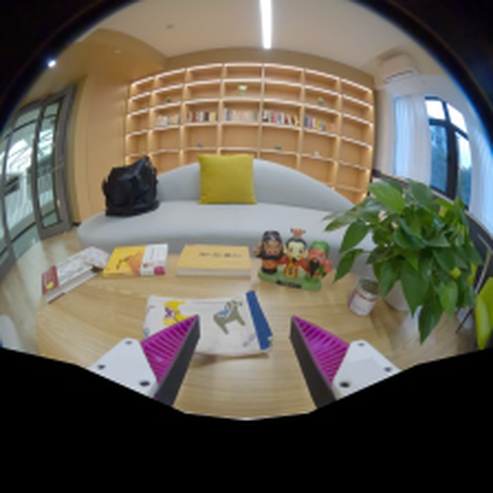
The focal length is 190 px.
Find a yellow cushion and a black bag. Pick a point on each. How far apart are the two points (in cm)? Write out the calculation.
Yellow cushion: pixel (223, 179), depth ≈ 128.5 cm
Black bag: pixel (128, 190), depth ≈ 94.1 cm
Gap in the image plane ≈ 54.7 cm
Depth gap = 128.5 - 94.1 = 34.4 cm
Total distance = √(gap in the image plane² + depth gap²) = √(54.7² + 34.4²) = 64.6 cm
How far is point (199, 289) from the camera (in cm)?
45.7
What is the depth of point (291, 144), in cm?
250.8
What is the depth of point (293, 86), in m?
1.874
